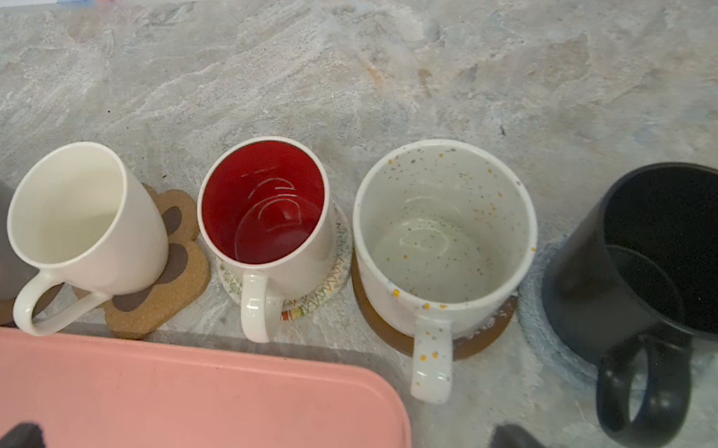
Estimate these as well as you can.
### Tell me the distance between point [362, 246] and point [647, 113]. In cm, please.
About 27.3 cm apart.

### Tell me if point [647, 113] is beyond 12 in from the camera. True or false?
True.

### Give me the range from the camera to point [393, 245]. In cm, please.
I'd say 34.2 cm.

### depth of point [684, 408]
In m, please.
It's about 0.243 m away.

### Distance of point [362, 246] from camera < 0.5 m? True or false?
True.

